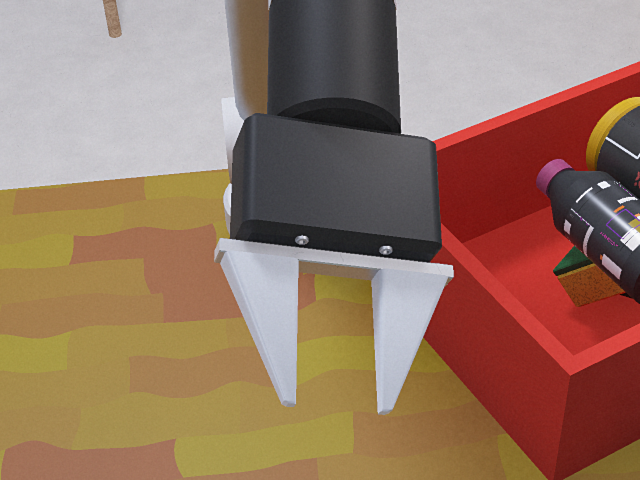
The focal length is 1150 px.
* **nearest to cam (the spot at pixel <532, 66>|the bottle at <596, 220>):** The bottle at <596, 220>.
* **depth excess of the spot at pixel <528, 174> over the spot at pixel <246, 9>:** 13.9 centimetres.
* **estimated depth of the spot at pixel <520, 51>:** 242.9 centimetres.
